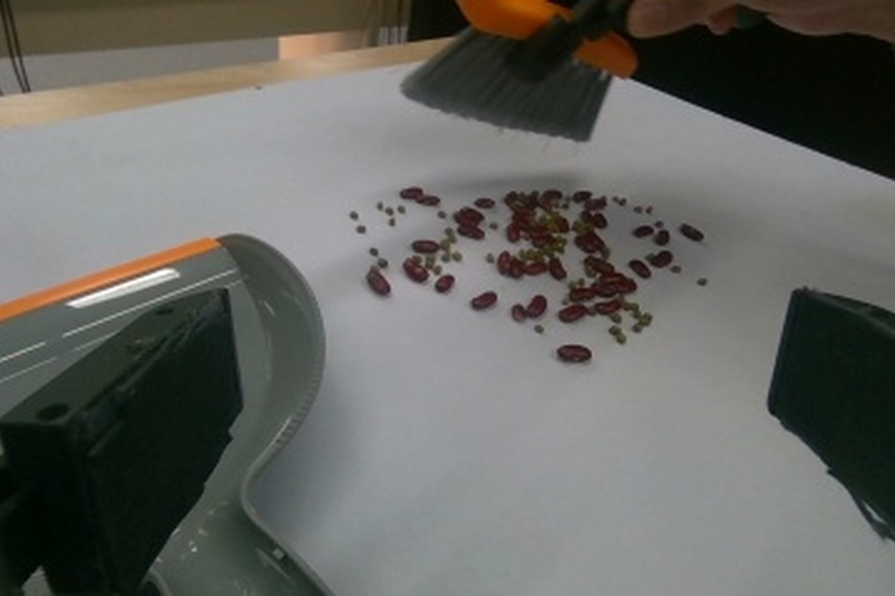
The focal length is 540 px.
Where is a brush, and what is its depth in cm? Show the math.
Position in the image: (523, 75)
Edge pixels: (416, 70), (632, 70)
Span in pixels = 632 - 416 = 216 px
True span ≈ 12.7 cm
Depth = focal length · true span / span in pixels = 540 · 12.7 / 216 = 31.8 cm
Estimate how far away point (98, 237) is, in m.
0.262
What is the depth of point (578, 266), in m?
0.310
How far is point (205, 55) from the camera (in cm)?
152.0
